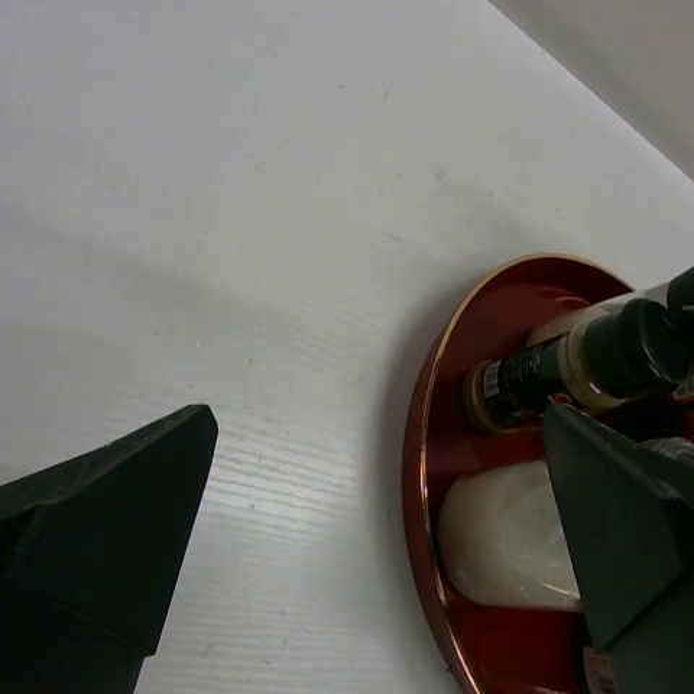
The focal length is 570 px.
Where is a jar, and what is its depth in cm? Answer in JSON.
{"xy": [618, 357], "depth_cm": 22.6}
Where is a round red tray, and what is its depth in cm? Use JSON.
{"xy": [499, 651], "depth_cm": 26.6}
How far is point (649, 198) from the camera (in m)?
0.518
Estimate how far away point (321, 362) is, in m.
0.260
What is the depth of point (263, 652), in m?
0.208
